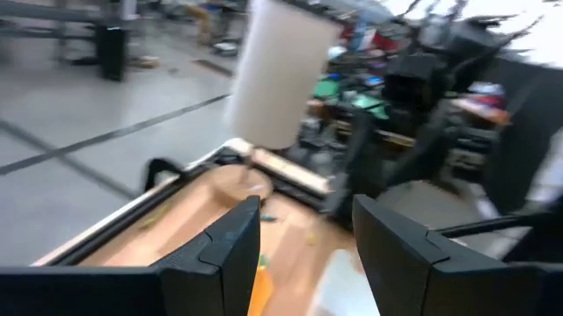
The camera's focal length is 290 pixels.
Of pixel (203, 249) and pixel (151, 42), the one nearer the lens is pixel (203, 249).
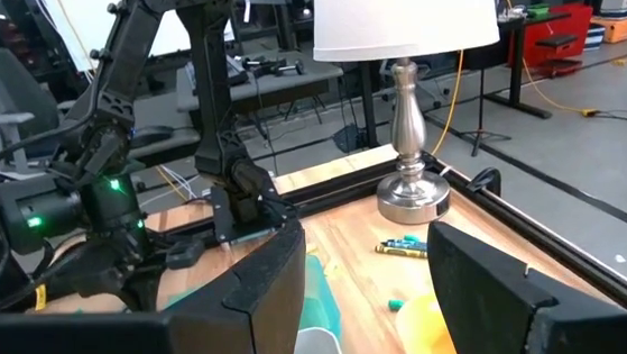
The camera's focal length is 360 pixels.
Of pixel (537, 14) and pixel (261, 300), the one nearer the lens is pixel (261, 300).
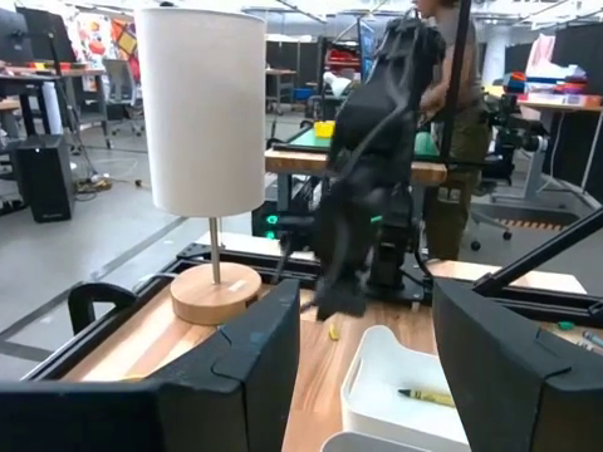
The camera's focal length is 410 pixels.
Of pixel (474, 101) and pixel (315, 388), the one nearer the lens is pixel (315, 388).
